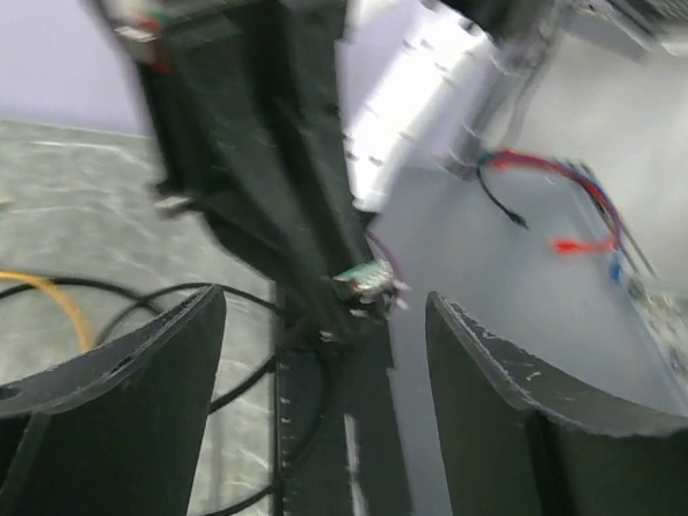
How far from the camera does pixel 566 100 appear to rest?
90.6 cm

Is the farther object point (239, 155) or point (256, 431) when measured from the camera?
point (256, 431)

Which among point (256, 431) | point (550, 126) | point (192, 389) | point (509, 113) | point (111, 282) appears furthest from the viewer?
point (550, 126)

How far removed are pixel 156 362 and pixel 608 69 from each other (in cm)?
97.2

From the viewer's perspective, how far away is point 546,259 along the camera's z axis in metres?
0.77

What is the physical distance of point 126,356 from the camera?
3.75 inches

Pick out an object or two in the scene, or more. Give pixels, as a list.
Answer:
- yellow cable (10, 279)

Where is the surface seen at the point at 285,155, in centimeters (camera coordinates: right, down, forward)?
(-2.2, -3.8, 19.4)

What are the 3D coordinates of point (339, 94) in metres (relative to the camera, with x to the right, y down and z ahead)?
(-0.002, -0.058, 0.187)

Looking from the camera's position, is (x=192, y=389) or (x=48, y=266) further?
(x=48, y=266)

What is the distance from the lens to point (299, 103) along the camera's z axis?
7.07 inches

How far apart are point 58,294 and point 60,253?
58 mm

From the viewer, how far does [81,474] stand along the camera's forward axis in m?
0.07

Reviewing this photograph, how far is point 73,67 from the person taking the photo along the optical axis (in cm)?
69.6

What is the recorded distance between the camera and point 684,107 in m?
0.95

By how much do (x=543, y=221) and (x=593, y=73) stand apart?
27.8cm

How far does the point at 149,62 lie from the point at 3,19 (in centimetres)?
64.1

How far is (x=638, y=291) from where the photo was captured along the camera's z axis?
29.55 inches
